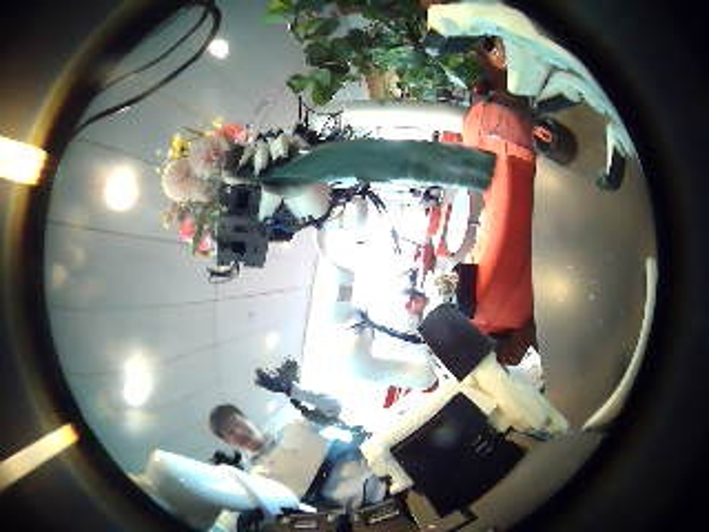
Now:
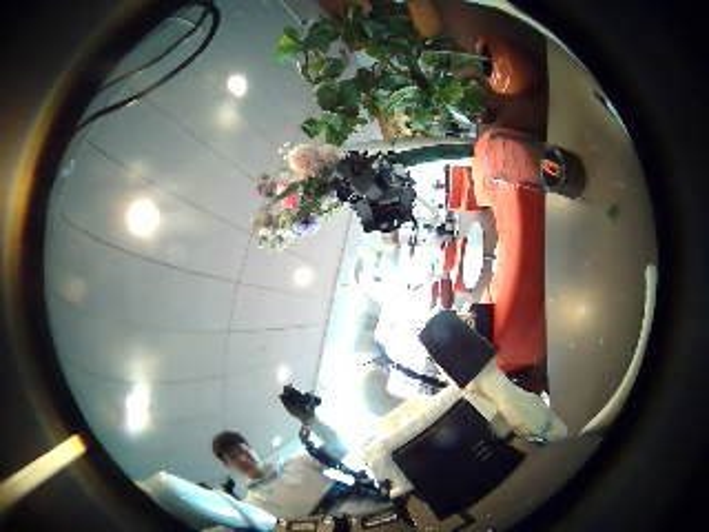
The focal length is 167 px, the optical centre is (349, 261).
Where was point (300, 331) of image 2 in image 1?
[286, 295]
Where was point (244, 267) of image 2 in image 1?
hidden
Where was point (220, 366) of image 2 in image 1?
[209, 338]
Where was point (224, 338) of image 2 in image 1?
[211, 307]
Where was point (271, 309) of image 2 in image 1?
[256, 274]
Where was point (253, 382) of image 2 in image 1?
[244, 350]
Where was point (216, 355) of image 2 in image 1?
[204, 327]
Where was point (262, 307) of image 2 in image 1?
[246, 272]
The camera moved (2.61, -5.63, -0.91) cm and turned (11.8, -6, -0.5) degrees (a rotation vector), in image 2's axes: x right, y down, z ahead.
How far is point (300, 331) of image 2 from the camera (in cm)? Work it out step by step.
Same point in image 1: (286, 295)
Lens distortion: small
Corrected for the turn = (286, 295) rotated by (-11.8, 6, 0.5) degrees = (302, 331)
Parallax in x = 302 − 300 = 2 px, too small to triangulate
Depth ≈ 257.6 cm
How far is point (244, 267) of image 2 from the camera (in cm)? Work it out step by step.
Same point in image 1: hidden, so can't triangulate
Depth ≈ 162.6 cm
